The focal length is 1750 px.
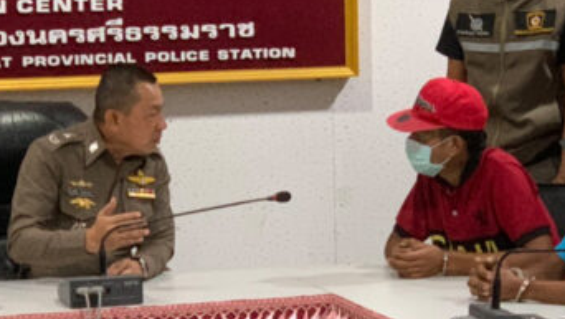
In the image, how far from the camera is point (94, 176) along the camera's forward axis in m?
4.35

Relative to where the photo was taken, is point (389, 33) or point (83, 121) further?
point (389, 33)

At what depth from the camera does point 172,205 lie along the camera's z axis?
5.64m

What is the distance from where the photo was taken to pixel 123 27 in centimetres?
552

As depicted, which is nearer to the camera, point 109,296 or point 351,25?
point 109,296

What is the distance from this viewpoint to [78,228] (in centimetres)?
427

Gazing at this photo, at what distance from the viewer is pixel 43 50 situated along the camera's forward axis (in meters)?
5.46

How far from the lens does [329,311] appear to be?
4113 millimetres

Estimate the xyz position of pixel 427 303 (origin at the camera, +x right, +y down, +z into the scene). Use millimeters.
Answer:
(328, 326, 3946)

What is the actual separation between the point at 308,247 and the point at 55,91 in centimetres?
100

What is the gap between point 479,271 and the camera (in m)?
3.83

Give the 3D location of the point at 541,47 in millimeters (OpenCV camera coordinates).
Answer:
(752, -327, 5067)

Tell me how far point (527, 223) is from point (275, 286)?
0.64m

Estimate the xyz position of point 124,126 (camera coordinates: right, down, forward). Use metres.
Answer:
(-0.39, -0.08, 4.28)

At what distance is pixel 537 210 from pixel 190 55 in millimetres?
1774

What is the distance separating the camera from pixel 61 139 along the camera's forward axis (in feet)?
14.2

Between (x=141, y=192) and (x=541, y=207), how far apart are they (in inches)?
39.3

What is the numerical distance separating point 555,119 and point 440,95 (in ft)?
3.65

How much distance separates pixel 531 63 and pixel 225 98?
1095 millimetres

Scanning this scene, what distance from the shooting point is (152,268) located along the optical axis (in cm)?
435

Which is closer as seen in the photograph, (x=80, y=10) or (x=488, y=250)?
(x=488, y=250)
